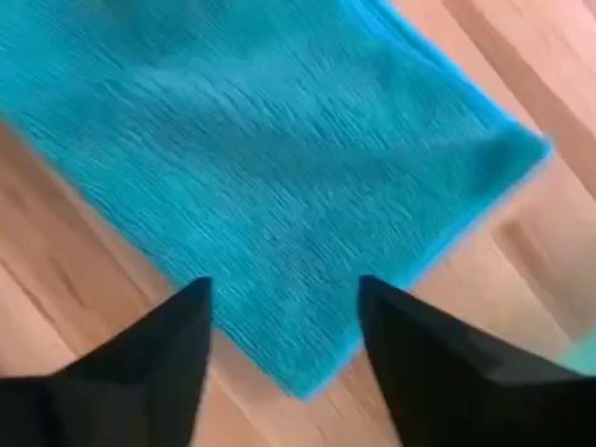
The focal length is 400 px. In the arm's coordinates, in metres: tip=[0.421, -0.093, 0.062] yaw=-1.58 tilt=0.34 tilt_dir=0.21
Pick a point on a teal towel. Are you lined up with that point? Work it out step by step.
Teal towel: at (284, 147)
Going straight down, the gripper lands at: (287, 264)
Gap right in the picture ≈ -0.001 m
Gap up in the picture ≈ 0.050 m
Picture right, in the arm's axes = (cos(yaw), sin(yaw)) = (cos(-1.58), sin(-1.58)) = (-0.009, -1.000)
Picture up, in the arm's axes = (-sin(yaw), cos(yaw)) = (1.000, -0.009)
Move = gap right × picture right + gap up × picture up = -0.001 × (-0.009, -1.000) + 0.050 × (1.000, -0.009) = (0.050, 0.001) m
Goal = tip + move = (0.421, -0.093) + (0.050, 0.001) = (0.471, -0.092) m
Length of the move = √(0.050² + 0.001²) = 0.050 m
Lined up (within 0.02 m)? 0.050 ≥ 0.02, so no
